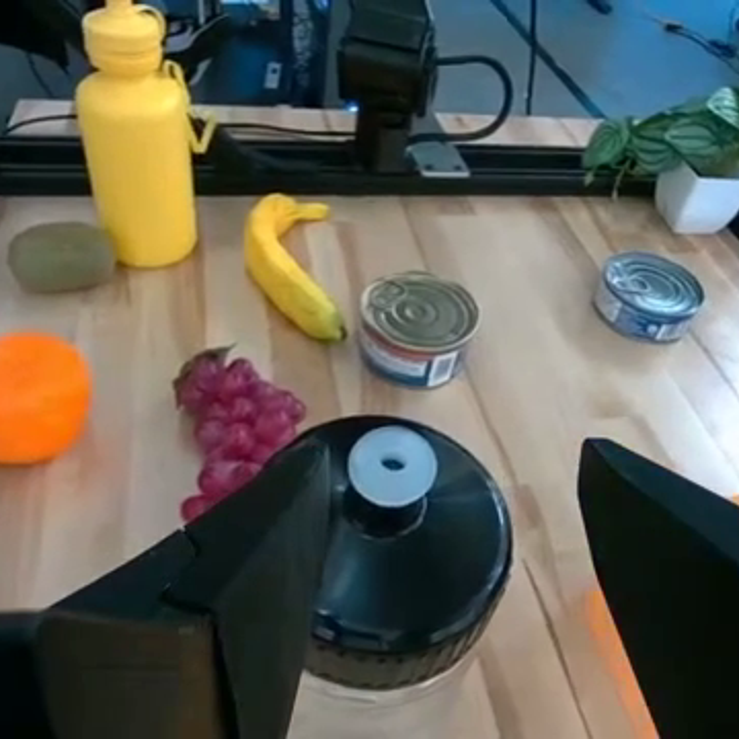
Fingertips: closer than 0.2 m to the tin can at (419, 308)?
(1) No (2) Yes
1
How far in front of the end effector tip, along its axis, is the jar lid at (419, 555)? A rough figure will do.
0.03 m
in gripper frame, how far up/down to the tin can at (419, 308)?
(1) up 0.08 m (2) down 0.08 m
2
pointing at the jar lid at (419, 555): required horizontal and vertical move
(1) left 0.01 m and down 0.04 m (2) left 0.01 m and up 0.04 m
1
